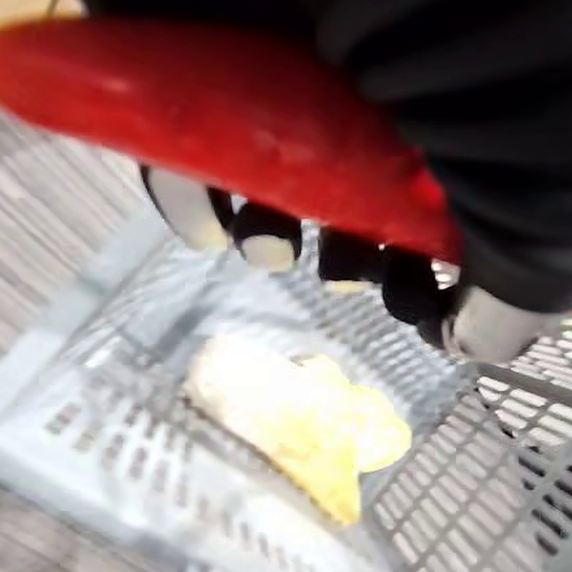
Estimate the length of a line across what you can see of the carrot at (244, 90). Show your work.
Physical size ≈ 2.7 cm
Opposite edges: (212, 184), (264, 34)
Size in pixels = sqrt((264 - 212)^2 + (184 - 34)^2) = 159 px
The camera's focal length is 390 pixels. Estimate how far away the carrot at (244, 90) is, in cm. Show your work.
Distance from the camera = focal length * physical size / size in pixels = 390 * 2.7 / 159 = 6.6 cm
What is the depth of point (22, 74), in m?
0.07
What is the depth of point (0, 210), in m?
0.56
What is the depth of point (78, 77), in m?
0.06
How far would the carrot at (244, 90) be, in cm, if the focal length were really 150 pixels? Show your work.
Distance from the camera = focal length * physical size / size in pixels = 150 * 2.7 / 159 = 2.5 cm
